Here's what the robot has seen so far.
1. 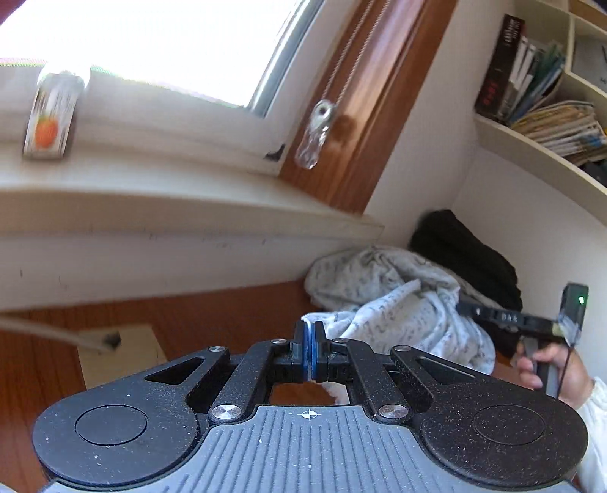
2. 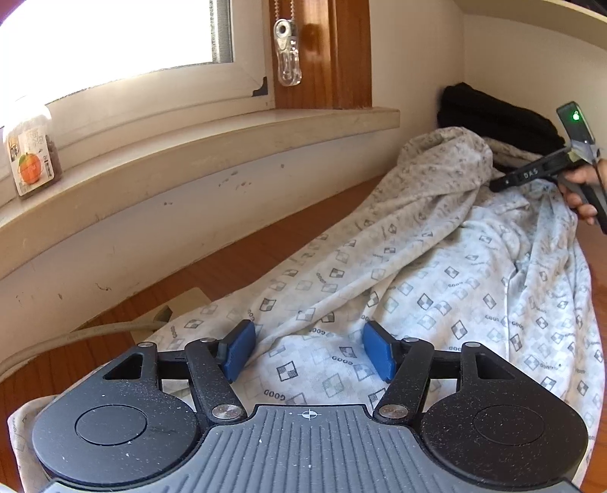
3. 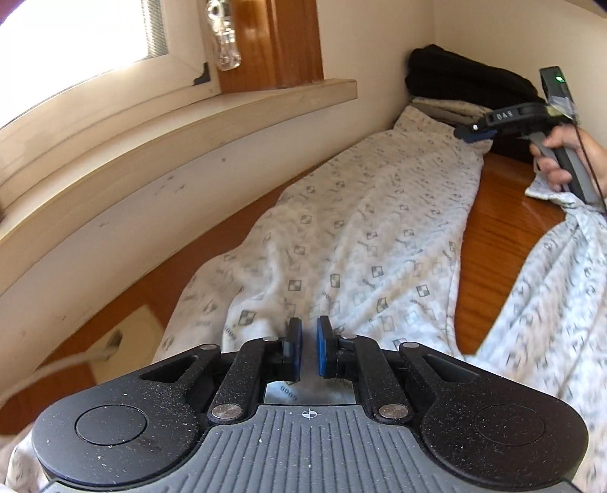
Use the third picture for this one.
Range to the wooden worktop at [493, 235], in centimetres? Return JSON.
{"answer_cm": 22.8}
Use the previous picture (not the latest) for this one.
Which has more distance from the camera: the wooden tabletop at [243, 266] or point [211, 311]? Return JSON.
{"answer": "wooden tabletop at [243, 266]"}
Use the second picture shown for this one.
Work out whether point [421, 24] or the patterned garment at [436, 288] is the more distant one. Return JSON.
{"answer": "point [421, 24]"}
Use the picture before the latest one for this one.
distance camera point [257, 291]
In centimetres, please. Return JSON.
{"answer_cm": 18.1}
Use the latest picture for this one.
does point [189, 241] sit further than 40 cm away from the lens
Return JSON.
{"answer": false}
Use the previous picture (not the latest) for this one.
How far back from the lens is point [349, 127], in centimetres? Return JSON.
{"answer_cm": 28.4}
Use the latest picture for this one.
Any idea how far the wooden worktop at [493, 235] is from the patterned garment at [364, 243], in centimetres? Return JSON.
{"answer_cm": 13.4}
